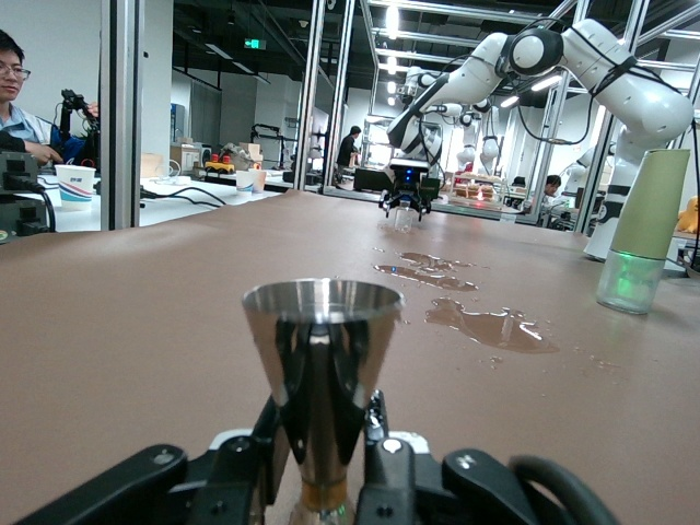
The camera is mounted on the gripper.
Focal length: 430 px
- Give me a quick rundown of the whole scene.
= A gripper in the foreground has a shiny metal cone-shaped vessel between its jaws, over a brown table with puddles of liquid on it. Across the table there's a white robot arm with a black gripper and a bottle with a green upper part. Behind that is a lab space with metal framing, more white arms and a few people.
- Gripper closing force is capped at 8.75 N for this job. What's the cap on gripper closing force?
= The gripper closing force is capped at 8.75 N.
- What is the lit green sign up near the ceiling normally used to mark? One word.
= Exit
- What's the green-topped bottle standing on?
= It's standing on the brown tabletop.
